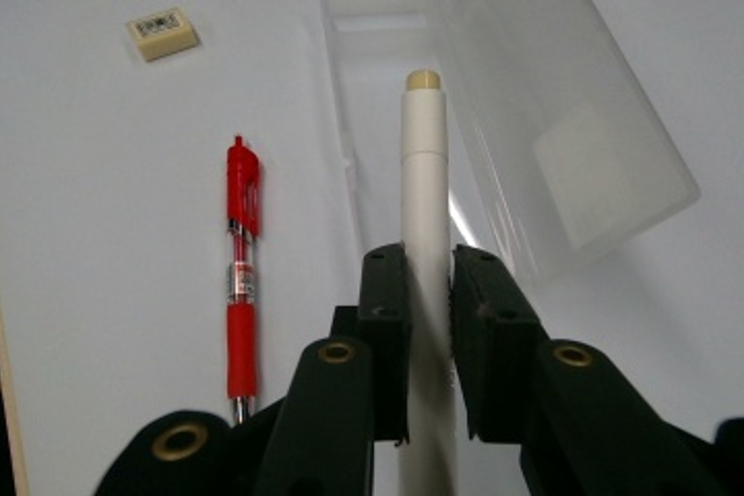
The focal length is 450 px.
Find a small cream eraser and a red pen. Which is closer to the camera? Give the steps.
Small cream eraser: at (164, 34), depth ≈ 25.9 cm
Red pen: at (242, 162), depth ≈ 22.5 cm
Comparison: 22.5 < 25.9
Closer: red pen
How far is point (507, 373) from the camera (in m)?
0.072
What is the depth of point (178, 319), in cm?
19.8
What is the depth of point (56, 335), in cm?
19.1
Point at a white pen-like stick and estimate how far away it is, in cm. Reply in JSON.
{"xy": [428, 472], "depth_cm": 8.3}
